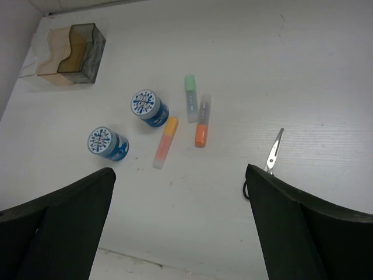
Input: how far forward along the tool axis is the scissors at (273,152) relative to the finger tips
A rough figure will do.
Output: 19 centimetres
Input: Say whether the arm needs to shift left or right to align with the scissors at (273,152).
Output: right
